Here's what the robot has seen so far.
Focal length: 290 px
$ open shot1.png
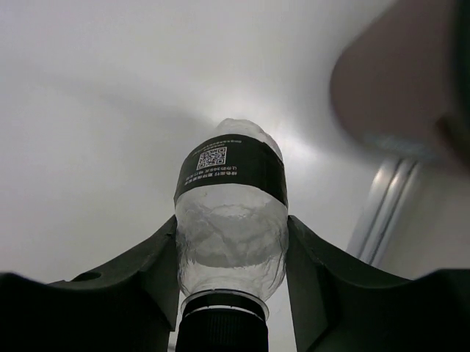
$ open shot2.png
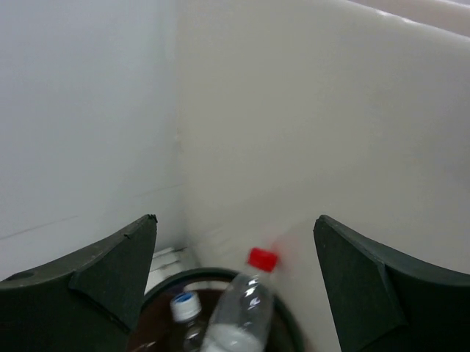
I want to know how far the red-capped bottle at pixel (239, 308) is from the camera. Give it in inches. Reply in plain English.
The red-capped bottle at pixel (239, 308) appears at a camera distance of 12.0 inches.

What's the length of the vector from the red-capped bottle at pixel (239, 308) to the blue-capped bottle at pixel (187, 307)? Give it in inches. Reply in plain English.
distance from the red-capped bottle at pixel (239, 308) to the blue-capped bottle at pixel (187, 307) is roughly 2.9 inches

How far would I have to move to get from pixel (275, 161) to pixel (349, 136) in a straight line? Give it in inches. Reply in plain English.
The 3D distance between pixel (275, 161) and pixel (349, 136) comes to 3.9 inches.

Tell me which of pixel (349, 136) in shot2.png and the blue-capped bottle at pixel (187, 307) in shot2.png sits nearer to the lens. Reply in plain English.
Between the blue-capped bottle at pixel (187, 307) in shot2.png and pixel (349, 136) in shot2.png, the nearer to the camera turns out to be pixel (349, 136) in shot2.png.

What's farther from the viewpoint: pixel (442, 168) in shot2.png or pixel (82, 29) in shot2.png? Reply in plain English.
Given pixel (442, 168) in shot2.png and pixel (82, 29) in shot2.png, the farther one from the lens is pixel (82, 29) in shot2.png.

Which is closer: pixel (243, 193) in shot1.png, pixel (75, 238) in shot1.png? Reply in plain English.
The nearer to the camera, of pixel (243, 193) in shot1.png and pixel (75, 238) in shot1.png, is pixel (243, 193) in shot1.png.

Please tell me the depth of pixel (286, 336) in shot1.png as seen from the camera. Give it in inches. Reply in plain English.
From the lens, pixel (286, 336) in shot1.png is about 16.2 inches away.

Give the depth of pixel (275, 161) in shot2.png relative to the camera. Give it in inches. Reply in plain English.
Pixel (275, 161) in shot2.png is at a depth of 11.7 inches.

